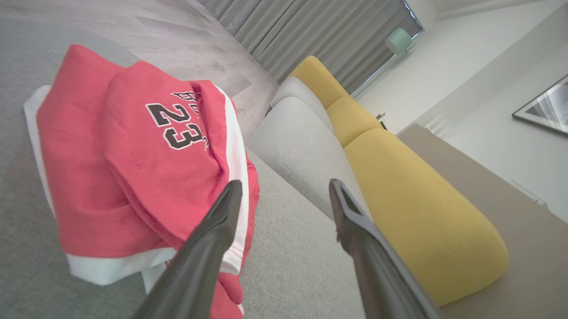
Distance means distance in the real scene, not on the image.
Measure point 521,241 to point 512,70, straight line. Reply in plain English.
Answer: Looks like 152.0 cm.
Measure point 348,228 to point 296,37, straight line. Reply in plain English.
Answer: Looks like 360.3 cm.
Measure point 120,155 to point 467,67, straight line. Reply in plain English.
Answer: Looks like 238.5 cm.
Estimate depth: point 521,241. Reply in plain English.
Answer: Estimated at 78.1 cm.
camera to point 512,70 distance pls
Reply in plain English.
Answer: I'd say 154.2 cm.
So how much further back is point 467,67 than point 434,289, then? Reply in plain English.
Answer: That's about 94.4 cm.
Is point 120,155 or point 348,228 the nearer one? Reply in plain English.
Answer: Point 348,228 is in front.
